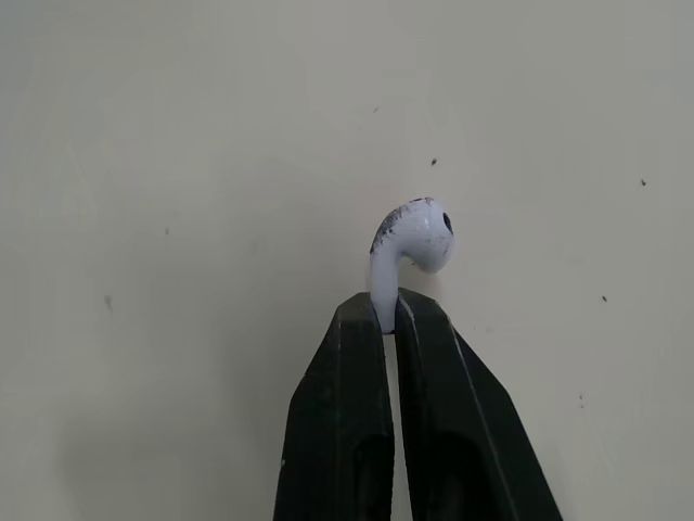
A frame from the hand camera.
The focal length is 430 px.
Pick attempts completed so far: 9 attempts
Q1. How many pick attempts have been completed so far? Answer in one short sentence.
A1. 9 attempts have been completed so far.

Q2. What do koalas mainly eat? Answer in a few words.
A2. Eucalyptus leaves

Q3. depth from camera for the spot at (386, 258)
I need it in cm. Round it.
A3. 9 cm.

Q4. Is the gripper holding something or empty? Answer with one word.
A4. Holding

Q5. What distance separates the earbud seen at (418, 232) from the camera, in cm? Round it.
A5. 8 cm.

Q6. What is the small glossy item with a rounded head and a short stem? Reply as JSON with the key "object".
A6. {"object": "earbud"}

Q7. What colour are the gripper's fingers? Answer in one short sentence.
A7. The gripper's fingers are black.

